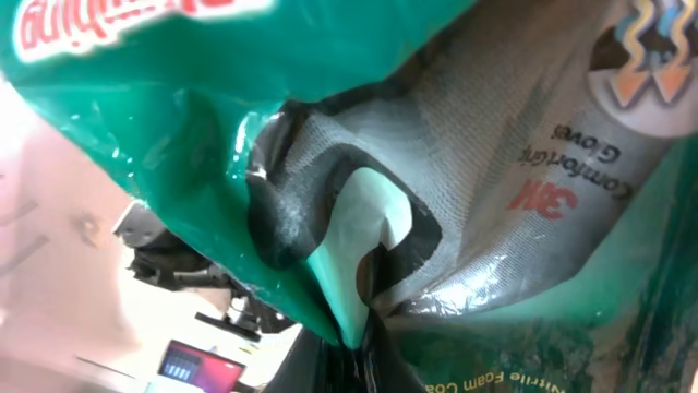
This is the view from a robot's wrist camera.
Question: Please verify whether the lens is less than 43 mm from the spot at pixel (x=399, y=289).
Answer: No

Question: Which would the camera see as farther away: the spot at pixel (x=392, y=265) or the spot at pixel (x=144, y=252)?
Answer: I'd go with the spot at pixel (x=144, y=252).

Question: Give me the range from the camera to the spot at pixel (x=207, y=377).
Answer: The depth is 1395 mm.

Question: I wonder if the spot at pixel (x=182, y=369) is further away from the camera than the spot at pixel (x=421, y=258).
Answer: Yes

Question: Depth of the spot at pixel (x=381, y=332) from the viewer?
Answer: 76 mm, roughly.

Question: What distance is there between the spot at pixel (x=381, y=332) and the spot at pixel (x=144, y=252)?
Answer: Best guess: 303 mm.

